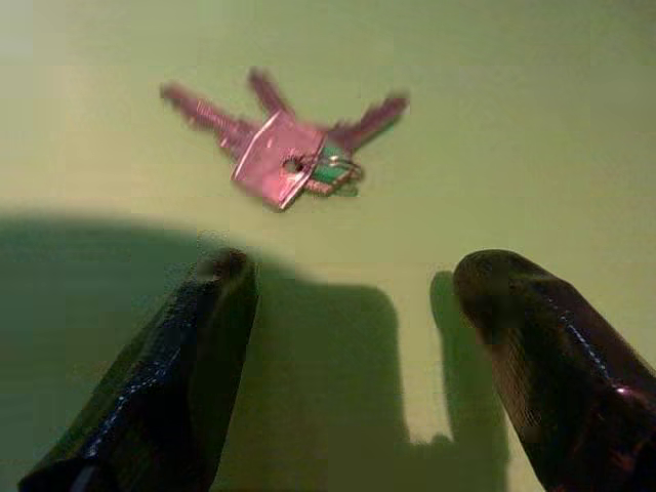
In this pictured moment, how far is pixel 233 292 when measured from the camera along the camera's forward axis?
83 millimetres

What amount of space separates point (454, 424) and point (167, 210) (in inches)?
3.52

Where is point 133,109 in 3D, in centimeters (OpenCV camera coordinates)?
(-5.5, -3.7, 11.7)

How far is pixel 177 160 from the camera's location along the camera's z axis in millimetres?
115

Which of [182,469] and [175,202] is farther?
[175,202]

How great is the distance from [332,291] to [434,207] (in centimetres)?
4.4

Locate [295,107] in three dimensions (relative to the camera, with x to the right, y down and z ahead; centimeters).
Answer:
(-1.0, -4.3, 13.2)

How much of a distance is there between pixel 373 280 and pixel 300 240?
0.074 feet

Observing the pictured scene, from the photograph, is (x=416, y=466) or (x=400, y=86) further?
(x=400, y=86)

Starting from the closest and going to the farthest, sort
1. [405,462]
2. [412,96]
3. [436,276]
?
[405,462], [436,276], [412,96]

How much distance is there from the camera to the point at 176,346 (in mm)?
63

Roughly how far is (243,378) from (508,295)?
0.188 feet

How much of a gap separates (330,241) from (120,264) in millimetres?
53

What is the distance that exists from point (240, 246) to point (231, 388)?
0.131ft

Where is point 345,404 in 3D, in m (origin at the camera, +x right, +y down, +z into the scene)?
(0.004, 0.037, 0.095)

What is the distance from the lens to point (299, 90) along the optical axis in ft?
0.443

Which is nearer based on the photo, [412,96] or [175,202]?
[175,202]

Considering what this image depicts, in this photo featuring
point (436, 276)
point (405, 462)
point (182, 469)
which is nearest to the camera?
point (182, 469)

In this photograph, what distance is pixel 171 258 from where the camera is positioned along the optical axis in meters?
0.104

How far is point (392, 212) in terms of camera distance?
0.124 meters

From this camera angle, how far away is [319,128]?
0.128m

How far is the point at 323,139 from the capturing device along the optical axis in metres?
0.125

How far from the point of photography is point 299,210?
11.8cm
